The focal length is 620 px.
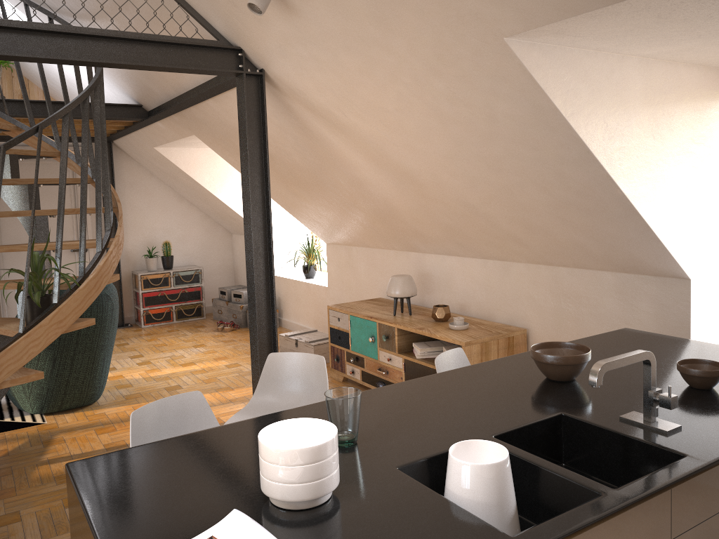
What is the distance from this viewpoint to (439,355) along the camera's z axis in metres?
2.79

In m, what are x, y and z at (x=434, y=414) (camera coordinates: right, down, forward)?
(0.23, 0.53, 1.91)

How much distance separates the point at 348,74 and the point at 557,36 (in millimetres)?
1209

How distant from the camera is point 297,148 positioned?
4.66m

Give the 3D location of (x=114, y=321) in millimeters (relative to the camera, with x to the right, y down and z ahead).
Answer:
(-1957, 624, 4976)

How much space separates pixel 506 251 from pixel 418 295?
1.22m

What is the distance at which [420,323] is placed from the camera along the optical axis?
14.9 ft

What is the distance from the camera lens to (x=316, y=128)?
13.7 ft

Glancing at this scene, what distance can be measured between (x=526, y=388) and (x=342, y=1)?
1.85 m

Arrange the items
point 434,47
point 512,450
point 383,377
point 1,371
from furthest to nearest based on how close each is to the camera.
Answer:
1. point 383,377
2. point 1,371
3. point 434,47
4. point 512,450

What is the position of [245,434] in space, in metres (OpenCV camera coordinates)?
(-0.33, 0.56, 1.81)

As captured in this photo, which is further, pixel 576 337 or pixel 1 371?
pixel 576 337

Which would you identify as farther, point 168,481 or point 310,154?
point 310,154

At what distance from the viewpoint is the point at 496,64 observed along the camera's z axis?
8.61ft

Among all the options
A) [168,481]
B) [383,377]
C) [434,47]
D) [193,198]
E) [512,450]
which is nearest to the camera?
[168,481]

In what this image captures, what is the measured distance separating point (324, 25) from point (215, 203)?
4962 millimetres

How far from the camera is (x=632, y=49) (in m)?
2.77

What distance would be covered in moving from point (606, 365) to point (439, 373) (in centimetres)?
80

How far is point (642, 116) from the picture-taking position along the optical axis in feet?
9.78

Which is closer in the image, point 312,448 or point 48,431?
point 312,448

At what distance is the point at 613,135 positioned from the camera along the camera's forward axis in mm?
2871

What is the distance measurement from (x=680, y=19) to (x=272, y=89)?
2.46m

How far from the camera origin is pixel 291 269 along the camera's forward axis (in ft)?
26.1
